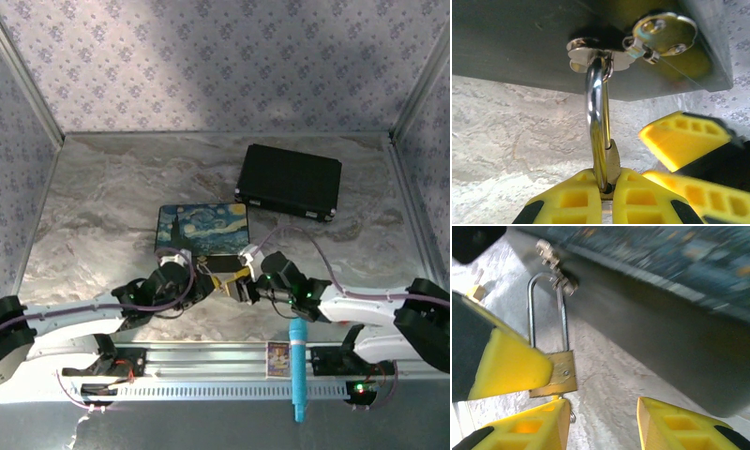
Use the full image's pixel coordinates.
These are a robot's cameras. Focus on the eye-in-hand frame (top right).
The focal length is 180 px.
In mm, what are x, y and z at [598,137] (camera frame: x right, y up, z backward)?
(-1, -9, -66)

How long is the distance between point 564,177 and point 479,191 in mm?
69

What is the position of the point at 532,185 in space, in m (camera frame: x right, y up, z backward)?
(-0.052, -0.056, -0.140)

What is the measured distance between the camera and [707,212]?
80mm

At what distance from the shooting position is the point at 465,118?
0.337 feet

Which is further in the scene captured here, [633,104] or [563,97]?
[633,104]

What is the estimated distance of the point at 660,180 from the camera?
0.088 meters

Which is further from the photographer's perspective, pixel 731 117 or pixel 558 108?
pixel 731 117

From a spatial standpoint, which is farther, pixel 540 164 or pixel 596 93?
pixel 540 164

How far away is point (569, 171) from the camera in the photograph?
0.168 metres

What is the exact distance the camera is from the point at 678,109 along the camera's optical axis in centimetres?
42.2

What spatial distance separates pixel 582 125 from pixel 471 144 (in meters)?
0.093

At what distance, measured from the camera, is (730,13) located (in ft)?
1.950

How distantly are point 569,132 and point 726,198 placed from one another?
0.122 metres

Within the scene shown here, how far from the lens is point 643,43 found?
0.062 m

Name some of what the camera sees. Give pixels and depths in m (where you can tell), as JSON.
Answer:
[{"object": "round metal plate", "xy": [664, 31]}, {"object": "silver shackle", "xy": [596, 117], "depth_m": 0.064}, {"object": "hasp", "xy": [591, 51], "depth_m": 0.063}, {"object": "padlock", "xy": [614, 158]}]

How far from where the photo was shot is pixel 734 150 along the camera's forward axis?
12.0cm

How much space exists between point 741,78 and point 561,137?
634 mm
